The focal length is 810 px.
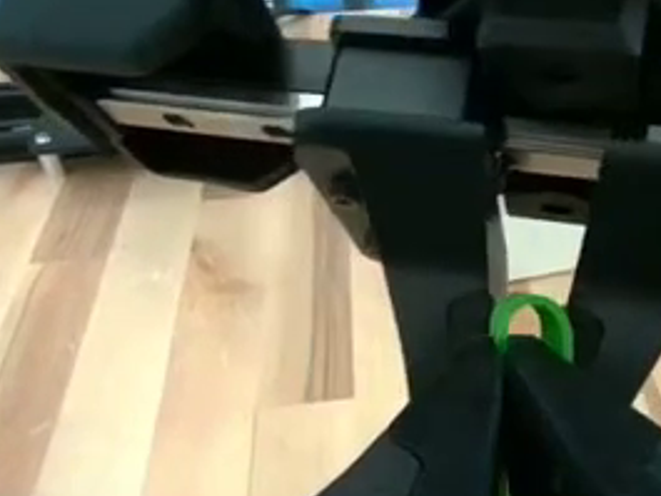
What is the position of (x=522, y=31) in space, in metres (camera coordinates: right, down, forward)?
(0.027, -0.031, 0.112)

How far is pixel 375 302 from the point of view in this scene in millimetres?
409

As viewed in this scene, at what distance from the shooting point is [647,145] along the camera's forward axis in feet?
0.341

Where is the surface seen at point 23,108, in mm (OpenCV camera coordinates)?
(-204, -95, 571)

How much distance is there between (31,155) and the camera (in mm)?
542

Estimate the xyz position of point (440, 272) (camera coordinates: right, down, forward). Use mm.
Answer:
(17, 4, 122)

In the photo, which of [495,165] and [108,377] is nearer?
[495,165]

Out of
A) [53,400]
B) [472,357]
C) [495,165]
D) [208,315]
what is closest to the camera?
[472,357]

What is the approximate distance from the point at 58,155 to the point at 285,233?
16.2cm

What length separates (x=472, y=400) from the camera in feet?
0.274

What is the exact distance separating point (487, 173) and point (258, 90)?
0.169 feet

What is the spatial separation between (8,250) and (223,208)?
4.69 inches

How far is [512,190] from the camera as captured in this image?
5.51 inches

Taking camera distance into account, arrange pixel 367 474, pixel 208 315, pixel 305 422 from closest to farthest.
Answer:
pixel 367 474, pixel 305 422, pixel 208 315

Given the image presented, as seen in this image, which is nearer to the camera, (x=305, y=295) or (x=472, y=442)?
(x=472, y=442)

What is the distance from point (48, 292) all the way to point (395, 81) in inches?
14.23

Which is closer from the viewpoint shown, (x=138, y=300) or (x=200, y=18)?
(x=200, y=18)

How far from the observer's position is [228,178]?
0.608 ft

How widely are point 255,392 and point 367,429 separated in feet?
0.186

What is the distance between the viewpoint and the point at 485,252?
0.120m

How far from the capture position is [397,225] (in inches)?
4.79

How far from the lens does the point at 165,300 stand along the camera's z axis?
1.407ft
